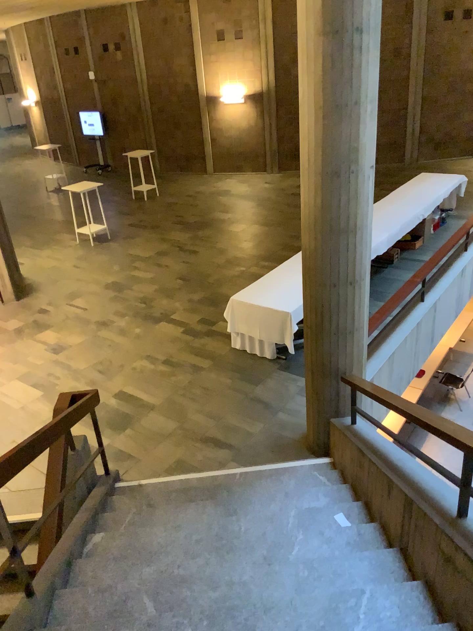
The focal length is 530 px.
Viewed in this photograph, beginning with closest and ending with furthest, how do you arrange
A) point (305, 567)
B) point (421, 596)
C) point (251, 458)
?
1. point (421, 596)
2. point (305, 567)
3. point (251, 458)

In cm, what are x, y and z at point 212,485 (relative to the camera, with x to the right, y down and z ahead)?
(-19, 145, 431)

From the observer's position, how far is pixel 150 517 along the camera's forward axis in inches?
149

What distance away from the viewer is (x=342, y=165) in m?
3.63

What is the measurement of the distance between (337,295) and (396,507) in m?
1.68

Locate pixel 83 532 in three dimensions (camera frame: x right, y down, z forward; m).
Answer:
(-1.04, 1.54, 3.62)

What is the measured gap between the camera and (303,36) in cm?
327

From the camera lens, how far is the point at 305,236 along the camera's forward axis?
12.8 ft

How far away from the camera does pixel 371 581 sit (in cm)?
270

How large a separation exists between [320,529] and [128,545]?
49.0 inches

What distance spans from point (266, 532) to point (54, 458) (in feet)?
5.01

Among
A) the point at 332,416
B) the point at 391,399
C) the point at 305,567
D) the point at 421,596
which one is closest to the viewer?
the point at 421,596

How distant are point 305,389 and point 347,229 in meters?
1.52

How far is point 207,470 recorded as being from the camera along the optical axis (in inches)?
185

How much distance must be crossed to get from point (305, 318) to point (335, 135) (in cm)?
145

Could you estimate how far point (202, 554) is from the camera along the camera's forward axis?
316 centimetres

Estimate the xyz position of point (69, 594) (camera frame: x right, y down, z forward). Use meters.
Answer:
(-0.92, 1.57, 2.89)

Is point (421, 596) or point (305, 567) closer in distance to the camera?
point (421, 596)

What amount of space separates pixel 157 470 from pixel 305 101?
3.32m

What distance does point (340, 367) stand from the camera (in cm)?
437

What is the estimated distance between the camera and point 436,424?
2535 millimetres

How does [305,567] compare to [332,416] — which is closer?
[305,567]
